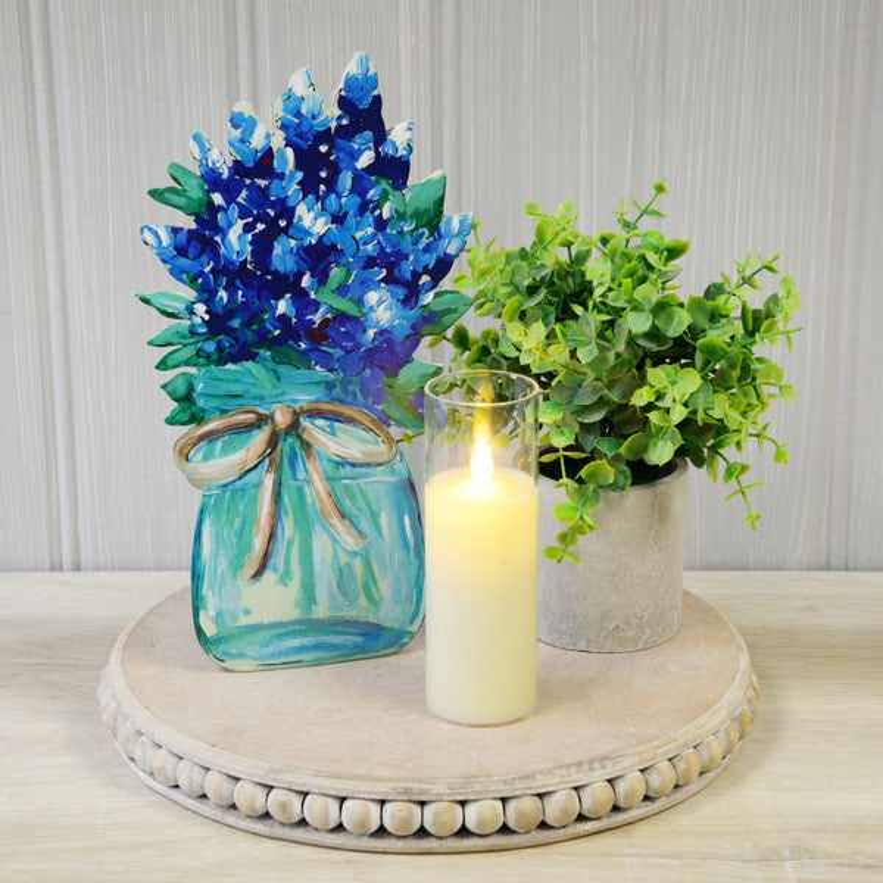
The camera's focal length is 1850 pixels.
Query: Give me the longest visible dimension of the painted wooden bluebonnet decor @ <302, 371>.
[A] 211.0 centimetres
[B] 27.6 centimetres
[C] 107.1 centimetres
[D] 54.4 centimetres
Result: B
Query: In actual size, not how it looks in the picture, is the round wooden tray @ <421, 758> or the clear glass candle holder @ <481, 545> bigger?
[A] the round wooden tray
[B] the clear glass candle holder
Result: A
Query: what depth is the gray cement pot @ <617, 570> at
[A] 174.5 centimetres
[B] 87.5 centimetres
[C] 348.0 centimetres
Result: B
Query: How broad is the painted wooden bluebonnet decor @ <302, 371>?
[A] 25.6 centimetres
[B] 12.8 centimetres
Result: B
